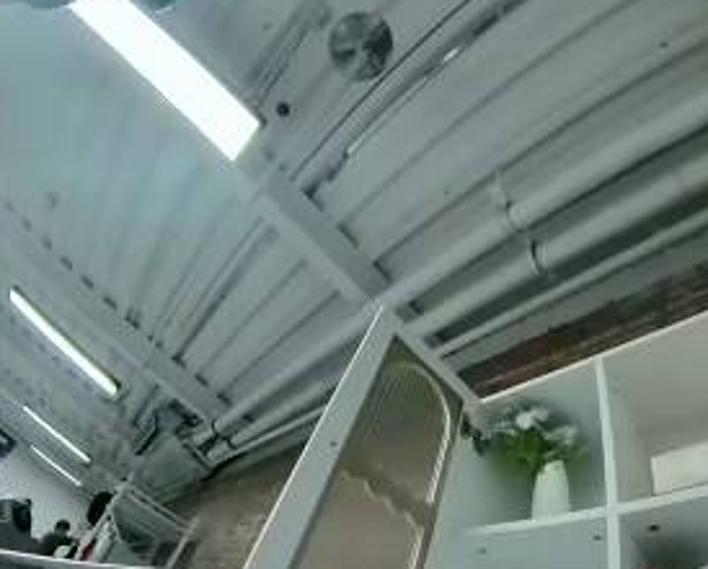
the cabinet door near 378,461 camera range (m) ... 0.54
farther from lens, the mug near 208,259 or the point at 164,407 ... Not in frame.
